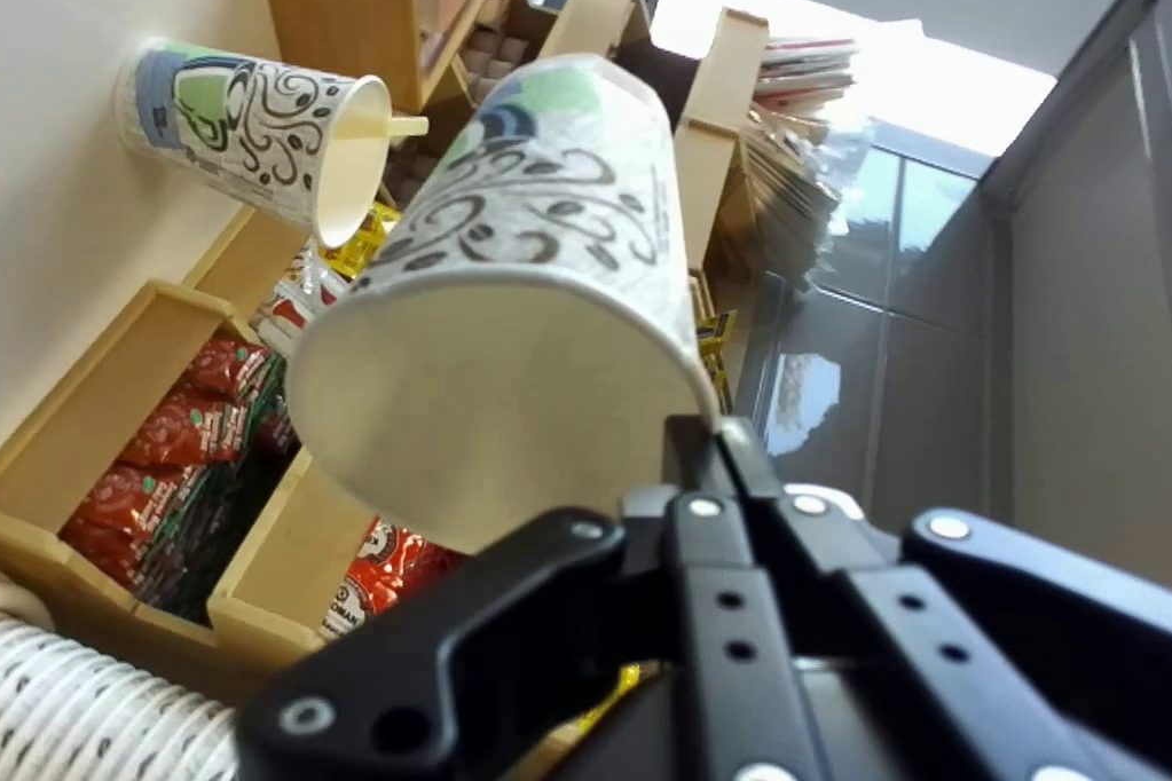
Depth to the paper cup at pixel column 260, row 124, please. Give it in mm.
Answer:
387 mm
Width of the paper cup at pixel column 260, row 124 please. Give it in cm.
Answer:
6.6 cm
